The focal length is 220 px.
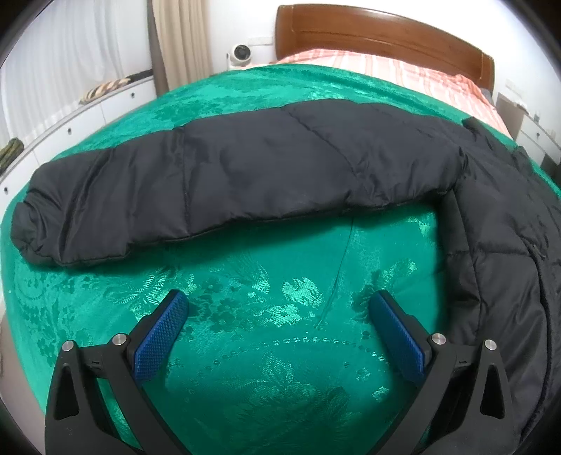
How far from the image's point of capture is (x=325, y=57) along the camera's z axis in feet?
3.67

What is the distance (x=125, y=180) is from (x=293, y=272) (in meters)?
0.14

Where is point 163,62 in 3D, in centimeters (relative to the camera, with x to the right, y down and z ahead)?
(-104.1, -155.9, 132.1)

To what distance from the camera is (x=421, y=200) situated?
0.408ft

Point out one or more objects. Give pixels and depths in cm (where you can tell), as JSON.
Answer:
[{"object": "pink striped sheet", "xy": [403, 73], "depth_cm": 93.3}, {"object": "large black padded jacket", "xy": [508, 224]}, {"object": "green patterned bedspread", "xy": [274, 315], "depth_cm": 9.6}, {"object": "wooden headboard", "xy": [379, 31]}]

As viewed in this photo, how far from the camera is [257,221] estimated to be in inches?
4.21

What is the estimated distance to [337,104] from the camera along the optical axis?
0.21 meters

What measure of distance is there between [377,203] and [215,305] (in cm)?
10.4

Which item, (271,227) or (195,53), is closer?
(271,227)

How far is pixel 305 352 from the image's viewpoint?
8.5cm

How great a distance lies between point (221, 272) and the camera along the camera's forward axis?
10.9 cm

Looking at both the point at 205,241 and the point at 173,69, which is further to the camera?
the point at 173,69

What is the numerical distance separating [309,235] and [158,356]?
95 mm

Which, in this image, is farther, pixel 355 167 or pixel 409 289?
pixel 355 167

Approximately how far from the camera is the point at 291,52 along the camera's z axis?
4.542 feet

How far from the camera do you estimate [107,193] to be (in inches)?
4.86

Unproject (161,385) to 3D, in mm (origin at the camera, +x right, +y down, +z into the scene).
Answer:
(-54, 70, 71)

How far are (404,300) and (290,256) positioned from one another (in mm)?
65
